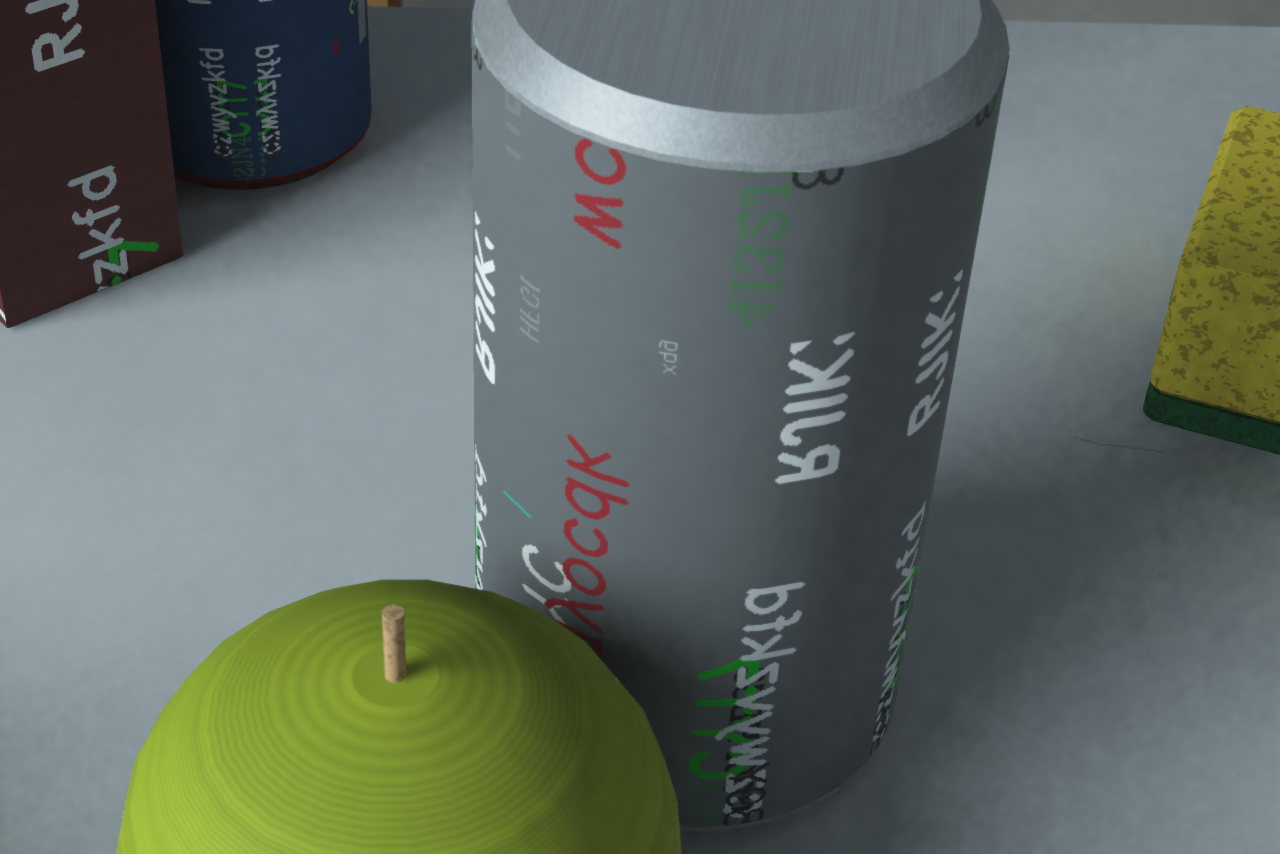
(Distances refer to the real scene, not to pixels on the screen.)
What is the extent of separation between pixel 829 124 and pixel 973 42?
0.026 meters

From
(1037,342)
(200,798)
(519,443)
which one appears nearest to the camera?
(200,798)

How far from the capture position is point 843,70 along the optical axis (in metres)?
0.246

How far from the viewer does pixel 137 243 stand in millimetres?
410

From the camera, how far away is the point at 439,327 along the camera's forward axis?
40.6cm

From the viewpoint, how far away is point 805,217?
24.2 cm

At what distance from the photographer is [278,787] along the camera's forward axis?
239mm

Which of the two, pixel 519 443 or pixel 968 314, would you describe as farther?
pixel 968 314

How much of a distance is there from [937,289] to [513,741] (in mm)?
76

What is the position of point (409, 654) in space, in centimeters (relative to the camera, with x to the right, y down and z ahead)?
(-2.7, 2.7, 25.0)

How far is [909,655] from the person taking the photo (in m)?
0.344

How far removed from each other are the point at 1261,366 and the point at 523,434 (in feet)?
0.529

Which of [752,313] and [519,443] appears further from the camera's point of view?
[519,443]

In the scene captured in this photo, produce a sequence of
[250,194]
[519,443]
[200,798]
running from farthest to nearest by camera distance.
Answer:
[250,194] → [519,443] → [200,798]

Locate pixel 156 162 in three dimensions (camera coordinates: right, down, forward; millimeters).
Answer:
(-92, -50, 403)

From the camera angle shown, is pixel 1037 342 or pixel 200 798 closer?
pixel 200 798

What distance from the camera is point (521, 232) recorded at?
0.845 ft

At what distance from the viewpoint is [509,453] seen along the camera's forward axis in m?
0.282

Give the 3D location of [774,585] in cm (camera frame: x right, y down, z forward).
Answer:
(1.8, 2.1, 27.9)

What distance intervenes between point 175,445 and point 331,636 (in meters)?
0.133

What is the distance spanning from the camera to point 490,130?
25.6 centimetres

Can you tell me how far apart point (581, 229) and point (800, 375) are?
32 millimetres
